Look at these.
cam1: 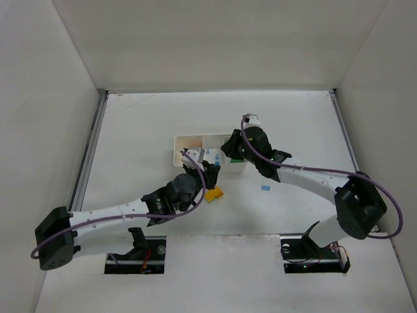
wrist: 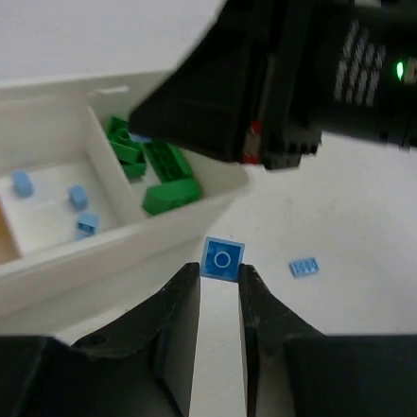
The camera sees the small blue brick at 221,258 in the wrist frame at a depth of 15.4 cm.
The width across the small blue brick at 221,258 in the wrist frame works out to 1.6 cm.
